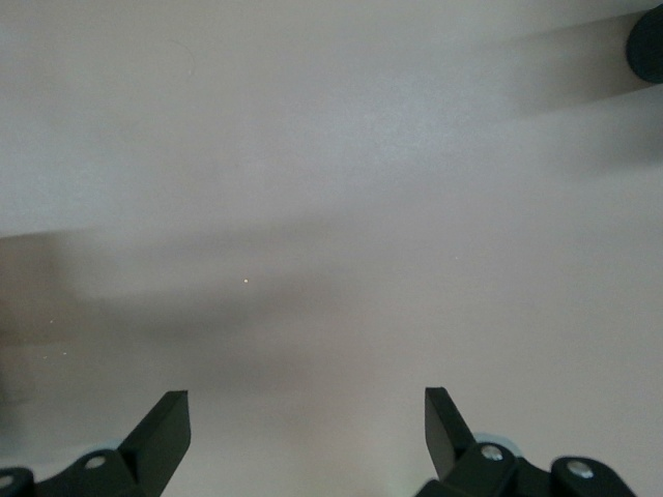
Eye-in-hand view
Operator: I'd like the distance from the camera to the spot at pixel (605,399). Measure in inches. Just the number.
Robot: 24.5
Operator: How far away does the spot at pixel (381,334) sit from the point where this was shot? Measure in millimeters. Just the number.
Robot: 609
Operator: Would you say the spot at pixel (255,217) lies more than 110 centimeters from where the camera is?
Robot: No.
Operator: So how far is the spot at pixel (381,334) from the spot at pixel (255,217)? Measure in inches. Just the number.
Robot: 10.1
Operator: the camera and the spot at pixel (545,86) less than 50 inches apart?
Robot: Yes.
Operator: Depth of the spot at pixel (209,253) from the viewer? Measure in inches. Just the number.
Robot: 23.2
